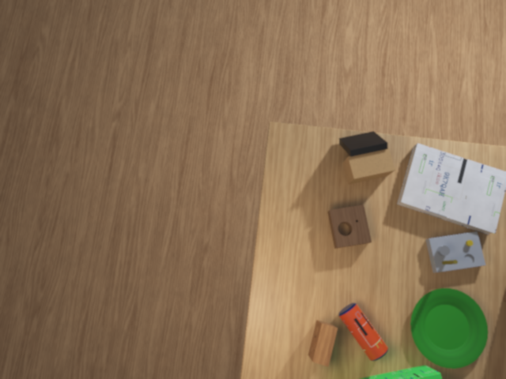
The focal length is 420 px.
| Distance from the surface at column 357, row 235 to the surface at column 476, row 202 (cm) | 32 |
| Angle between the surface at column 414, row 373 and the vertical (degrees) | 0 |
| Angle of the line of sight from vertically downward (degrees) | 12 |
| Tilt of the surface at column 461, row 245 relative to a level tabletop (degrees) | 1 |
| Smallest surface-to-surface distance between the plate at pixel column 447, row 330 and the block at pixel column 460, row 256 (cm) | 4 |
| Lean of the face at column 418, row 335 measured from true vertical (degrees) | 77 |
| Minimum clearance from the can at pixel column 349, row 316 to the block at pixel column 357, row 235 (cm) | 14 |
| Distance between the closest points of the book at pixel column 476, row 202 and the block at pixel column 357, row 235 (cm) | 10 |
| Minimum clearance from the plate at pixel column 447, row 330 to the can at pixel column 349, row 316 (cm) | 7 |
